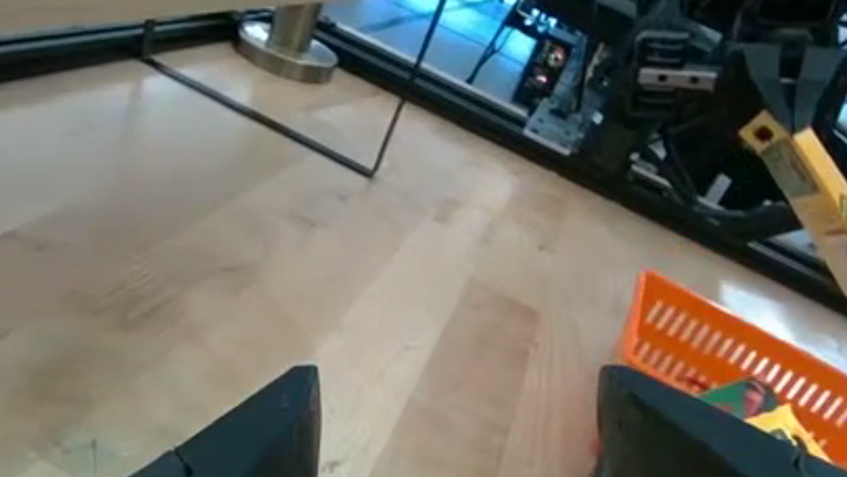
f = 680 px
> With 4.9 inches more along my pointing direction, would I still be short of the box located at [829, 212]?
yep
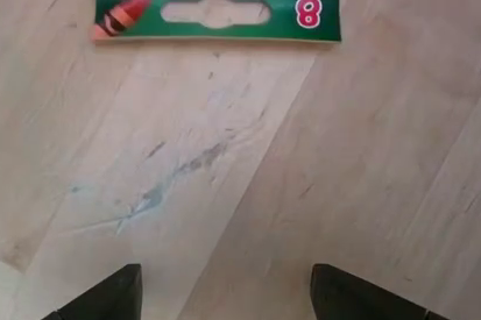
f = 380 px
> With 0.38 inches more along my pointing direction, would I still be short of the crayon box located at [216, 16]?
yep
